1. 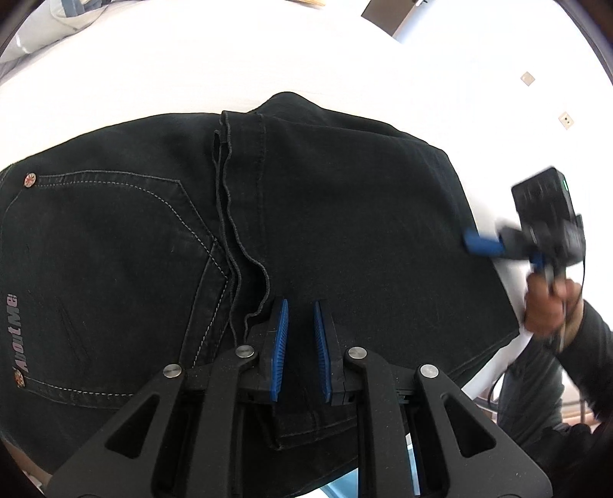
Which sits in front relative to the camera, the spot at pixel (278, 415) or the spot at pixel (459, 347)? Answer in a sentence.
The nearer one is the spot at pixel (278, 415).
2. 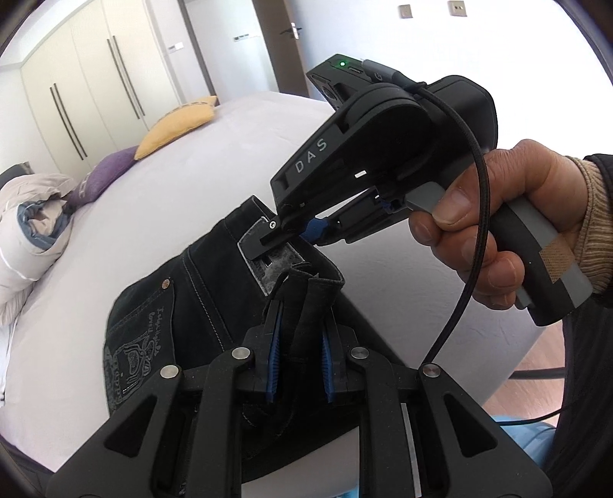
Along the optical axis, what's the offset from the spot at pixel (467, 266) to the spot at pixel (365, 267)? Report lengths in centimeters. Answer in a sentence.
The gap is 14.9 centimetres.
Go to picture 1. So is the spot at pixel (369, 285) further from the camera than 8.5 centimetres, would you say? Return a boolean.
true
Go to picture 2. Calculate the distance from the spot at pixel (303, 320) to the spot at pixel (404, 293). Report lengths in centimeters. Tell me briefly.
15.2 centimetres
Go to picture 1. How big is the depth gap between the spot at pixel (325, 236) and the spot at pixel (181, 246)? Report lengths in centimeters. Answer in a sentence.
It's 3.1 centimetres deeper.
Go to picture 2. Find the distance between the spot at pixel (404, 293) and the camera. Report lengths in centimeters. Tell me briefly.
Somewhere near 21.4 centimetres.
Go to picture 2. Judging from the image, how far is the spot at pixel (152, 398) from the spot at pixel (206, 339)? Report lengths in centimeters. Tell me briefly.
Just about 13.1 centimetres.
